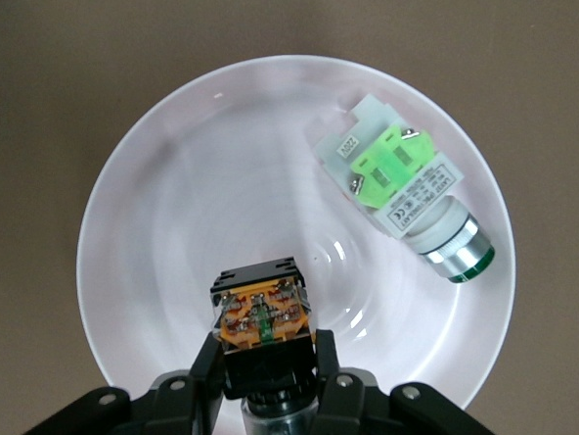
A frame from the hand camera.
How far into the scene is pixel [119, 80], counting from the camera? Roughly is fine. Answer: 0.17 meters
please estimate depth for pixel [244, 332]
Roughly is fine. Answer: 0.15 meters
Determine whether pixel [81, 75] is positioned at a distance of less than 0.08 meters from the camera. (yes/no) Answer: no
